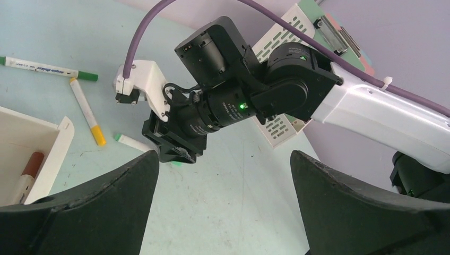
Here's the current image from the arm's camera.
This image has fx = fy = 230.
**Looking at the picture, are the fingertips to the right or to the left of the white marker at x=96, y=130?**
right

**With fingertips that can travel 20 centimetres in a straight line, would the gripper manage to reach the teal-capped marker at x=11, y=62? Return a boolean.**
false

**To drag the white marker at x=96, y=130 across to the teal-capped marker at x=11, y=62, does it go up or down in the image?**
up

